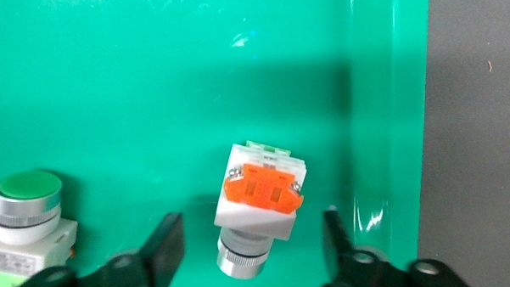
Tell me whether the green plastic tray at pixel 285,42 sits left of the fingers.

No

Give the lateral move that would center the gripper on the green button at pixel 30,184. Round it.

11 centimeters to the left

